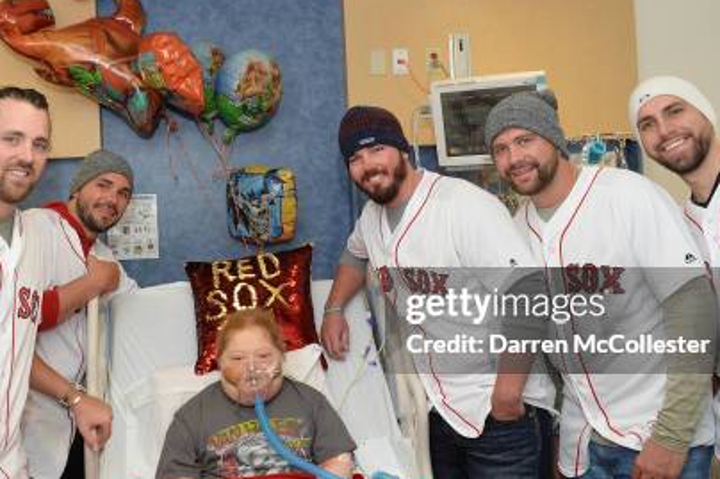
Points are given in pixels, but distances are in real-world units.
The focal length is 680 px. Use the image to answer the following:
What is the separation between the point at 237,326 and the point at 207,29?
5.46 ft

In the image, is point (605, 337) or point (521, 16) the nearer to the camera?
point (605, 337)

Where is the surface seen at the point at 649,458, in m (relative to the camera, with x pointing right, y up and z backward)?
(0.67, -0.51, -1.72)

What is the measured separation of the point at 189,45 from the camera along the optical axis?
3044 millimetres

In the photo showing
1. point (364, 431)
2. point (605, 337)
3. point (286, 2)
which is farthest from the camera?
point (286, 2)

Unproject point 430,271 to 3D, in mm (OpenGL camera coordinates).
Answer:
(202, -92, -2054)

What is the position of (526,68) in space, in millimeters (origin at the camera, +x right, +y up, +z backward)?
(799, 831, -3378)

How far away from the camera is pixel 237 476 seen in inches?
75.9

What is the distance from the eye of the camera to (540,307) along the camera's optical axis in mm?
1944

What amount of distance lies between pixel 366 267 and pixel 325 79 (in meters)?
1.06

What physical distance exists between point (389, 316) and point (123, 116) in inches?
57.2

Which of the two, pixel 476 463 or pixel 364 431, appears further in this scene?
pixel 364 431

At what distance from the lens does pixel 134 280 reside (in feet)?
9.57

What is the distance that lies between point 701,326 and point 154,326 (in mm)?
1776

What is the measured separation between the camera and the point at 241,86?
2.78 m

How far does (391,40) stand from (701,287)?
1945 millimetres

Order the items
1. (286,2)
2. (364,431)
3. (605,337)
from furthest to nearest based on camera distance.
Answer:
(286,2) → (364,431) → (605,337)

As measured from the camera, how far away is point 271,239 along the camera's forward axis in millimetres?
2951

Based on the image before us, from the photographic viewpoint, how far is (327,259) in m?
3.26

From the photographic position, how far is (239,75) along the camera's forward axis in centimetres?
278

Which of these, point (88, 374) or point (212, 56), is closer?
point (88, 374)

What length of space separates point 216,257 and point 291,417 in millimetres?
1283

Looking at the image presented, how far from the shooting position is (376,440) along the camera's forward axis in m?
2.40
